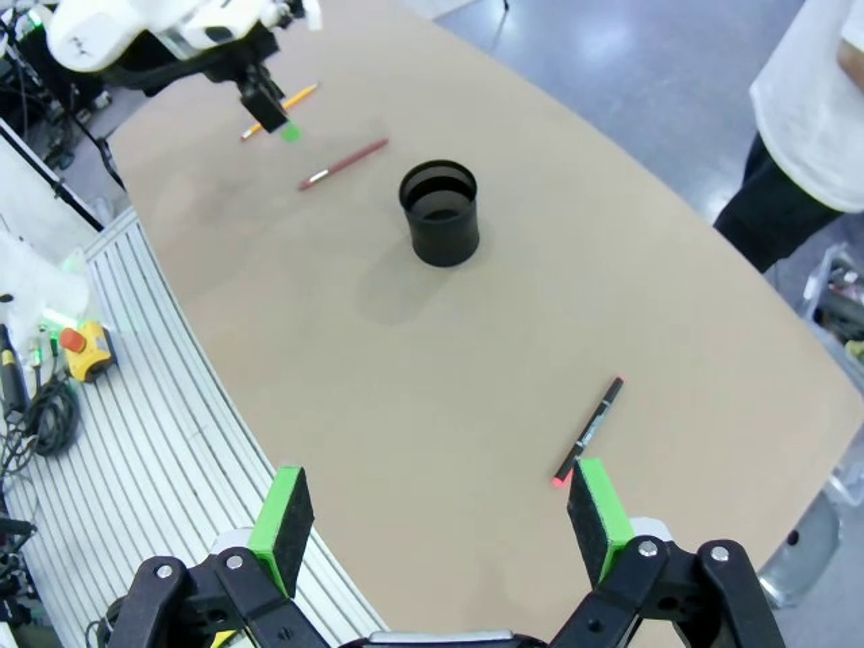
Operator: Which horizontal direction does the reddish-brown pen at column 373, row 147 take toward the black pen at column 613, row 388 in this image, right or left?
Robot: right
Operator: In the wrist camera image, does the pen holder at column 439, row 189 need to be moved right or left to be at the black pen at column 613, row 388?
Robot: right
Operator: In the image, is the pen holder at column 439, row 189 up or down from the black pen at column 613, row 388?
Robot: up
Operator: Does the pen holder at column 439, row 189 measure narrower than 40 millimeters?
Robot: no
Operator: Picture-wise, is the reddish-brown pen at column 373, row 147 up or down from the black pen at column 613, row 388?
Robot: up
